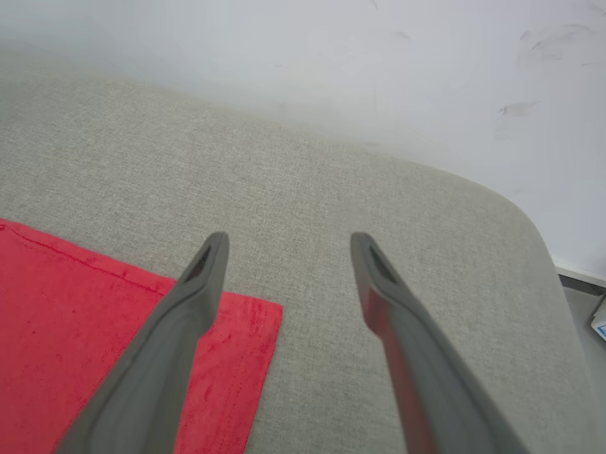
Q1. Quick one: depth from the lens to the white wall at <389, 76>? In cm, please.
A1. 46.5 cm.

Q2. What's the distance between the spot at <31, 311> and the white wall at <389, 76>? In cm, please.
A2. 49.8 cm.

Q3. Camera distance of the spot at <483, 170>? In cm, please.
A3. 56.2 cm.

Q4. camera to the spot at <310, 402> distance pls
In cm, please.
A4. 18.8 cm.

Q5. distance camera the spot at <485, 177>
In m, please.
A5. 0.571 m.

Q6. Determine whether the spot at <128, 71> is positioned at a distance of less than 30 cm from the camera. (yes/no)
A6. No.

